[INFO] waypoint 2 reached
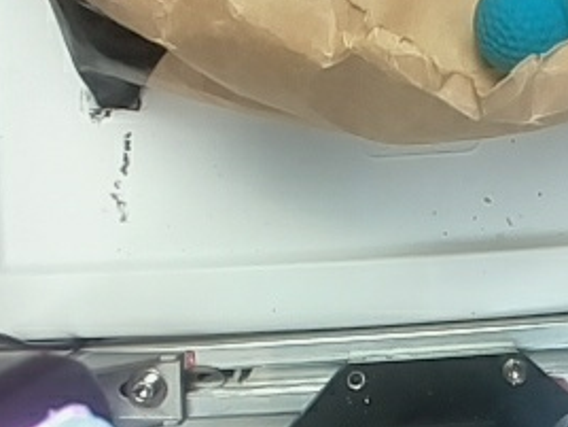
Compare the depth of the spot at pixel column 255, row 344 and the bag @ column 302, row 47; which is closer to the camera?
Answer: The bag @ column 302, row 47.
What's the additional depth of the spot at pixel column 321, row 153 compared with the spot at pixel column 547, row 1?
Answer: Approximately 4.7 cm.
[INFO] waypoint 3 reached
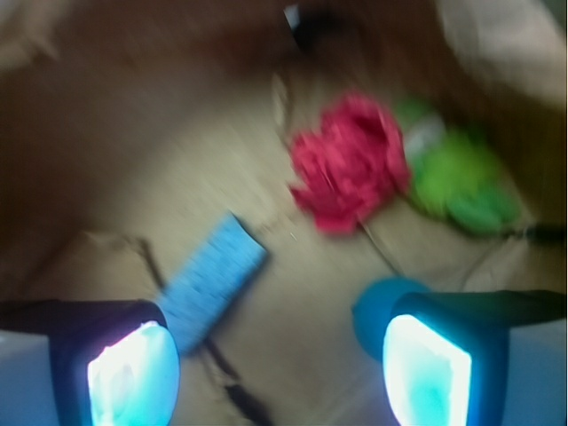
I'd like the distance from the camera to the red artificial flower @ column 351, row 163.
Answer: Approximately 11.3 cm.
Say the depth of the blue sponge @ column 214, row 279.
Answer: Approximately 13.5 cm.
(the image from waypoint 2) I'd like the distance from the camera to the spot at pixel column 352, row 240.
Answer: Approximately 28.3 cm.
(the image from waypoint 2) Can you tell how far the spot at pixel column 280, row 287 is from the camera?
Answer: Approximately 28.7 cm.
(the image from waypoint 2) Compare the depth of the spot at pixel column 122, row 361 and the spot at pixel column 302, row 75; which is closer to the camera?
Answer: The spot at pixel column 302, row 75.
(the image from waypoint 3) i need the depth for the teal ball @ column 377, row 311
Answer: Approximately 12.4 cm.
